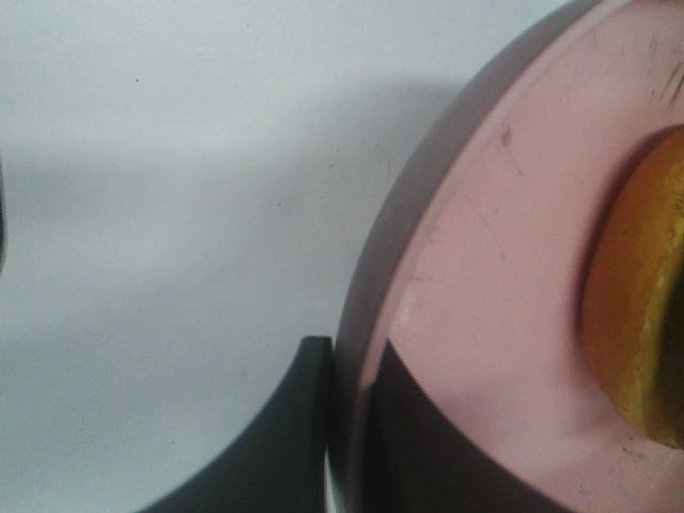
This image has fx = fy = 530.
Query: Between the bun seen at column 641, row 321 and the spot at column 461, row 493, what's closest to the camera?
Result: The spot at column 461, row 493.
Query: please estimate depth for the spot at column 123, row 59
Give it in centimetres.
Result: Around 19.4 centimetres.
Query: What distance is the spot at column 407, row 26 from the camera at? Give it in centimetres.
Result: Around 25.2 centimetres.
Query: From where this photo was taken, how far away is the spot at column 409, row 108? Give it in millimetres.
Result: Around 266 millimetres.
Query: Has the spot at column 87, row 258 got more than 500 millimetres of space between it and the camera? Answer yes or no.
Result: No.
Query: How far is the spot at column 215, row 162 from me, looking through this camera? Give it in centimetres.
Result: Around 22.2 centimetres.
